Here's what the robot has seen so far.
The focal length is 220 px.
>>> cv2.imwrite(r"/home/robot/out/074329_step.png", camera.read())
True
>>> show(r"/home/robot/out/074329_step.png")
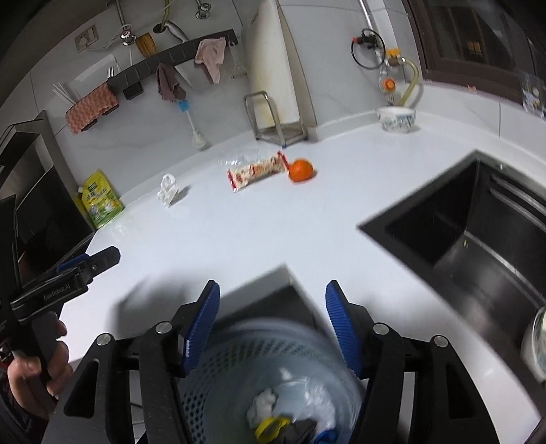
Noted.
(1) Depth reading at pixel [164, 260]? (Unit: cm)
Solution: about 30.9 cm
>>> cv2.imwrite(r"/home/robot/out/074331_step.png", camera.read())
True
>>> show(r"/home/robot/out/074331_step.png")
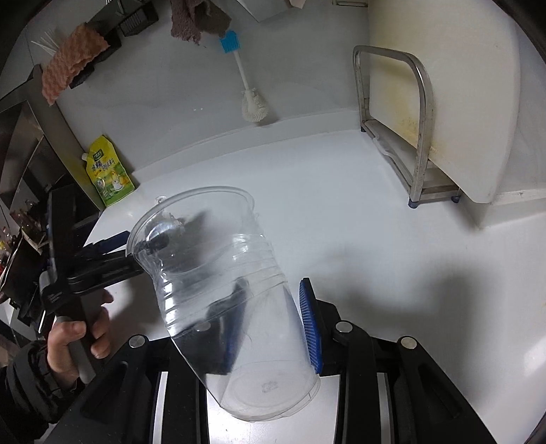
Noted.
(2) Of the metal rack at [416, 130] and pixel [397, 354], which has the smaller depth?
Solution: pixel [397, 354]
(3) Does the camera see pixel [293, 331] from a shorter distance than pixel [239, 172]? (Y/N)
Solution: Y
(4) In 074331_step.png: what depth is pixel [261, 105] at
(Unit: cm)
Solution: about 35.0 cm
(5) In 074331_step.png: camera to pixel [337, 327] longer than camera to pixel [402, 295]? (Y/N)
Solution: N
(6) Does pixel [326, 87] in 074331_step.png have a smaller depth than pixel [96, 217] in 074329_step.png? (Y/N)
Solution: Y
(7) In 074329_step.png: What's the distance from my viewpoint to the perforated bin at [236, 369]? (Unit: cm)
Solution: about 29.5 cm
